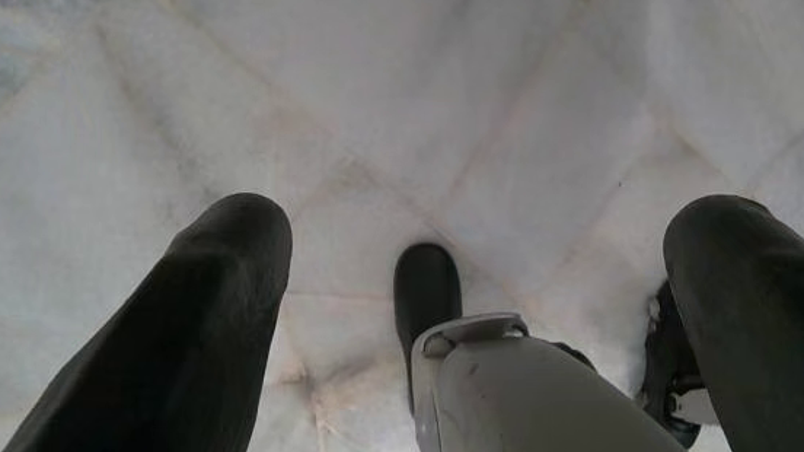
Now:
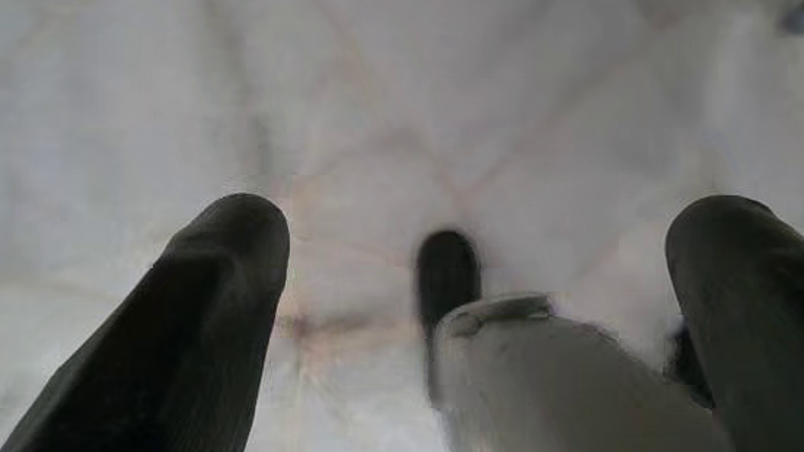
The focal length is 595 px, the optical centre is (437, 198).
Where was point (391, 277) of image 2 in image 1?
[381, 314]
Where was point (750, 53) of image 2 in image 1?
[682, 1]
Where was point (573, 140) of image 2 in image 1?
[527, 133]
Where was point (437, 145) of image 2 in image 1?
[394, 172]
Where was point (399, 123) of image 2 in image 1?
[351, 159]
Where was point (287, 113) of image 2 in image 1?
[236, 177]
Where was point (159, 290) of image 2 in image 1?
on the gripper
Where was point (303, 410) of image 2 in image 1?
out of view
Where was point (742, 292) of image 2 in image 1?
on the gripper
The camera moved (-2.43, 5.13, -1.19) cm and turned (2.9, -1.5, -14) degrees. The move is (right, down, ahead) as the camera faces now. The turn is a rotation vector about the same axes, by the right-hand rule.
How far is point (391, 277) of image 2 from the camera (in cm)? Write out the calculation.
Same point in image 1: (381, 314)
Lens distortion: small
With the camera's turn undone = (381, 314) rotated by (-2.9, 1.5, 14) degrees = (366, 330)
Shift in y = 330 - 277 = 53 px
Pixels from centre = 330 - 198 = 132 px
Depth = (focal length * move down - pixels from centre * move ahead) / shift = (595 * 5.13 - 132 * (-1.19)) / 53 = (3052.35 - (-157.08)) / 53 = 3209.43 / 53 = 60.6 cm
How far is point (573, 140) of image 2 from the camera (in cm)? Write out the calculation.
Same point in image 1: (527, 133)
Lens distortion: small
With the camera's turn undone = (527, 133) rotated by (-2.9, 1.5, 14) degrees = (552, 188)
Shift in y = 188 - 140 = 48 px
Pixels from centre = 188 - 198 = -10 px
Depth = (focal length * move down - pixels from centre * move ahead) / shift = (595 * 5.13 - (-10) * (-1.19)) / 48 = (3052.35 - 11.9) / 48 = 3040.45 / 48 = 63.3 cm
